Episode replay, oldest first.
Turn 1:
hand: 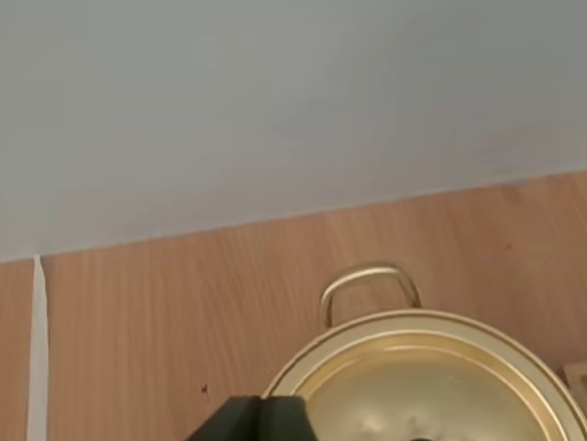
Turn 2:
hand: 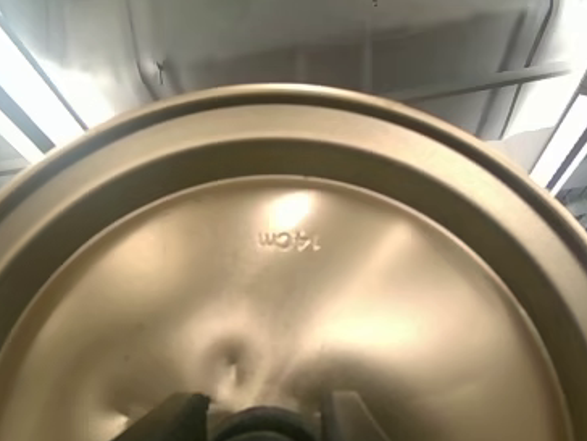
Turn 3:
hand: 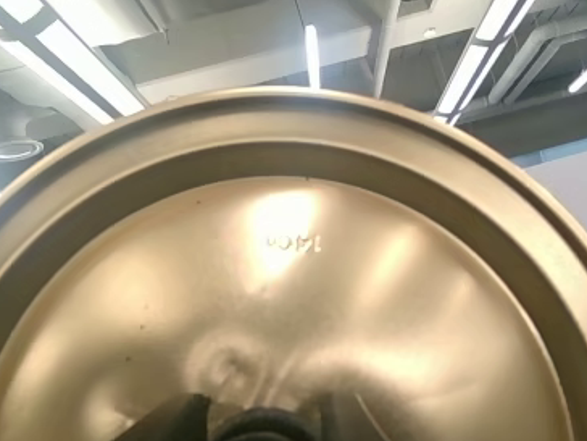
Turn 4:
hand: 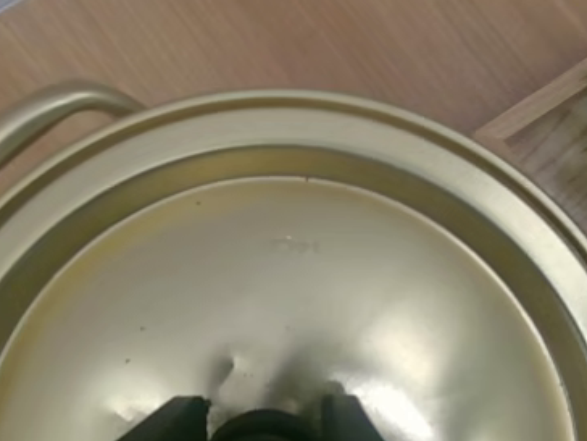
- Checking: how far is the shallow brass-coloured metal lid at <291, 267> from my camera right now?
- I'd say 14.8 centimetres.
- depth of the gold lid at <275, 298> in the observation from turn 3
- About 14.6 centimetres.
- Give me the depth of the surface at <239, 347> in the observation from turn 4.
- Somewhere near 14.4 centimetres.
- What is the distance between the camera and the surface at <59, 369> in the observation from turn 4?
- Estimated at 14.7 centimetres.
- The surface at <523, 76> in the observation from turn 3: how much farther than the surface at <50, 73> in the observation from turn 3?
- The surface at <523, 76> in the observation from turn 3 is farther by 247.1 centimetres.
